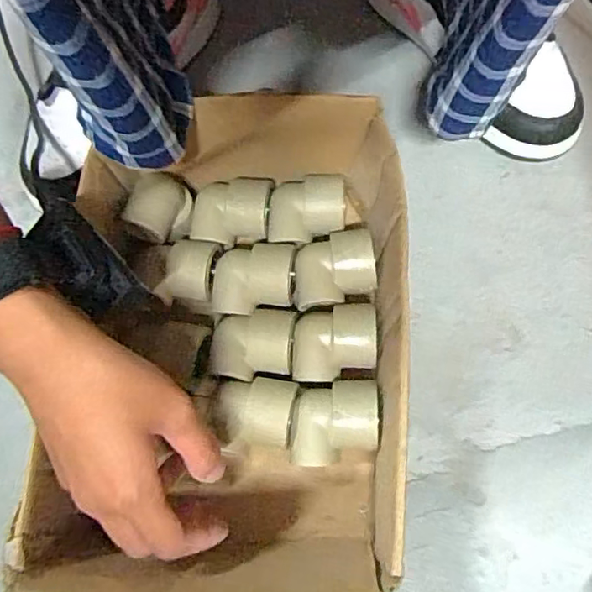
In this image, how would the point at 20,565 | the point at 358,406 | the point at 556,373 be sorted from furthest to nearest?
the point at 556,373
the point at 358,406
the point at 20,565

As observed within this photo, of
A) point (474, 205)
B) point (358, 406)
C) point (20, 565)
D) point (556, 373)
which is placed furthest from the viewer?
point (474, 205)

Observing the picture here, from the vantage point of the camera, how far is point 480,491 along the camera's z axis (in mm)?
380

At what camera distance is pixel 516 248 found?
429 mm

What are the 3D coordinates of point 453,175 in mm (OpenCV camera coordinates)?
(131, -101, 459)

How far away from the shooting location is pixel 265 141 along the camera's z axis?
0.393m

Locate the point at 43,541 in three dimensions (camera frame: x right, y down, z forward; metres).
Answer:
(-0.138, 0.134, 0.318)

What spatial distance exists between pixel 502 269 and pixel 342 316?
0.140 meters

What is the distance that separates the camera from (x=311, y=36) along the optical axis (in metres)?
0.509

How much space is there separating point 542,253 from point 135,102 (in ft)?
1.033

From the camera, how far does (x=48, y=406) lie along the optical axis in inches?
10.71

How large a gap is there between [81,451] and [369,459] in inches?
7.55

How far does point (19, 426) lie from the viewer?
42.8cm

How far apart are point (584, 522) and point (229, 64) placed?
45.7 cm

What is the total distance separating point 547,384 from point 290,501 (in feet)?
0.655

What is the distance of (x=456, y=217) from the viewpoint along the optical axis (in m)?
0.445

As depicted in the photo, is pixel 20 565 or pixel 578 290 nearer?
pixel 20 565

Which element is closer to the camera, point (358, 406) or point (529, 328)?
point (358, 406)

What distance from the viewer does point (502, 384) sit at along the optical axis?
0.401 meters

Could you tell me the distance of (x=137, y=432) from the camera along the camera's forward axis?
0.276 metres

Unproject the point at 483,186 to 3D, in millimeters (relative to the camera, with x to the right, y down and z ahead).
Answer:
(154, -90, 453)

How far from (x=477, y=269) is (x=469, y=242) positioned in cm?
2.4

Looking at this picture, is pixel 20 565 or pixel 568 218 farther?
pixel 568 218
